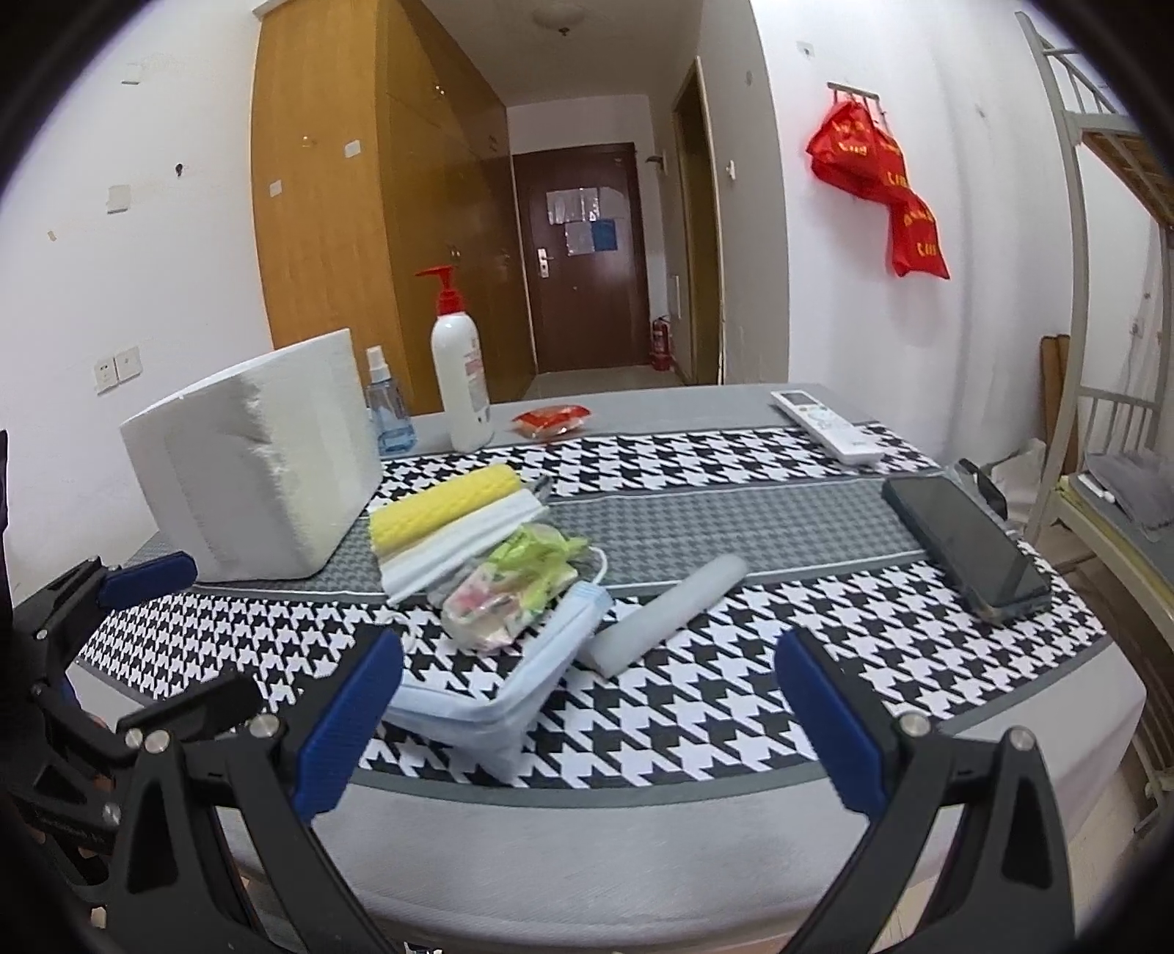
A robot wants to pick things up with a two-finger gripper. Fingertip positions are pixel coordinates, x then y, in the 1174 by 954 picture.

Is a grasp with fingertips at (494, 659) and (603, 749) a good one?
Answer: Yes

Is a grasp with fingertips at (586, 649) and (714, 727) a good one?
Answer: No

